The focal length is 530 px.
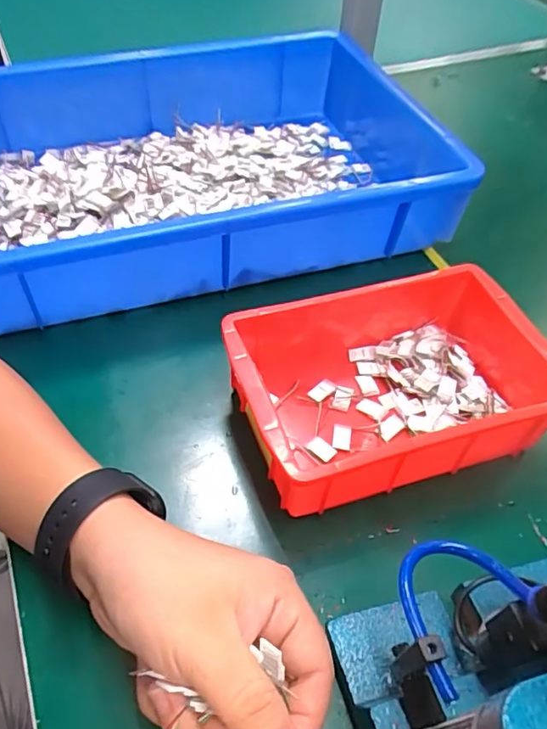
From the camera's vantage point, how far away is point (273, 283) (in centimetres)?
46.2

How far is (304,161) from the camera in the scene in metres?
0.541

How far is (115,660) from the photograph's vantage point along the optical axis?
0.848ft

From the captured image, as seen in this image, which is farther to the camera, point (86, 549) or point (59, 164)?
point (59, 164)

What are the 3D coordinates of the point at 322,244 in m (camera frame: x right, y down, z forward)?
(0.038, -0.090, 0.440)

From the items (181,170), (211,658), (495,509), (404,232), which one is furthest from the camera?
(181,170)

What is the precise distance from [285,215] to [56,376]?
19.8cm

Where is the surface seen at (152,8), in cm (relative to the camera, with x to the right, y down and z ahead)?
(-15.5, -43.8, 73.8)

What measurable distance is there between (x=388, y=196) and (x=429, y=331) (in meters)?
0.103

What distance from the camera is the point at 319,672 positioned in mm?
210

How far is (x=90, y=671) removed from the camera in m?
0.255

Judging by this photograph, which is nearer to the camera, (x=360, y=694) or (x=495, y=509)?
(x=360, y=694)

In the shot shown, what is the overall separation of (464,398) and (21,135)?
0.461m

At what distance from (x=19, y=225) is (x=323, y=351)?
26.3cm

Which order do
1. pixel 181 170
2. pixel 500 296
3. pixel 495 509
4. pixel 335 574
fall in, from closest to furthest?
pixel 335 574
pixel 495 509
pixel 500 296
pixel 181 170

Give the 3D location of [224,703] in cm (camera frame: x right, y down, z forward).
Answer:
(-1.8, 12.8, 18.3)

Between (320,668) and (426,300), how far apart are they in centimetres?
27.2

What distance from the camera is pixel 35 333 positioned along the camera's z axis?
1.309ft

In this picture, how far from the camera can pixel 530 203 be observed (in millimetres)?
569

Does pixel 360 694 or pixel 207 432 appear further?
pixel 207 432

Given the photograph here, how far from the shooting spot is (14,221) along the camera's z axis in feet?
1.430

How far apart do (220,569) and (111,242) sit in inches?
9.16

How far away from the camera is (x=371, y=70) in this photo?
52.7 cm
